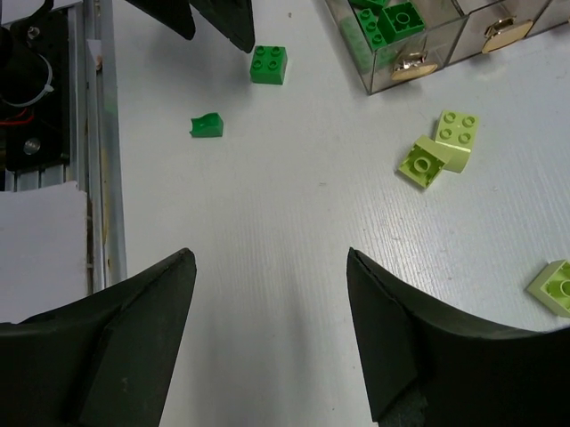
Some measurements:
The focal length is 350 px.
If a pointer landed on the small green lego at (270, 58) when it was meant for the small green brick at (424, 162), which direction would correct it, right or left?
right
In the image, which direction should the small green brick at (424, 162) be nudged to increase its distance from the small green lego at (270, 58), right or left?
right
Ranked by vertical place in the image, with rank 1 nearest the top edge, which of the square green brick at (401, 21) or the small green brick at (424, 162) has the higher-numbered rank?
the small green brick
